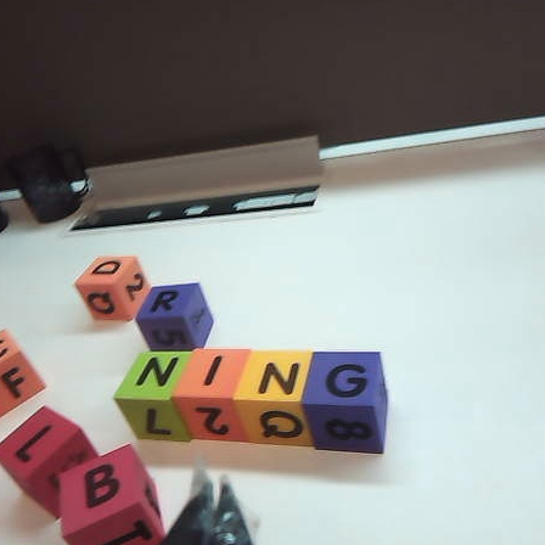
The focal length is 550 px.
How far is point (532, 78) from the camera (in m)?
0.669
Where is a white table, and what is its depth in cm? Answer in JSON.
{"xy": [503, 298], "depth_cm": 48.3}
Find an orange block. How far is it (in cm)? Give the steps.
Location: (111, 286)
Edges: (98, 256), (131, 321)
Span in the image = √((131 - 98)² + (321 - 256)²) = 73 px
True span ≈ 8.3 cm
Depth = focal length × true span / span in the image = 550 × 8.3 / 73 = 62.5 cm
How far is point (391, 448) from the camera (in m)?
0.391
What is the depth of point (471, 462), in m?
0.367
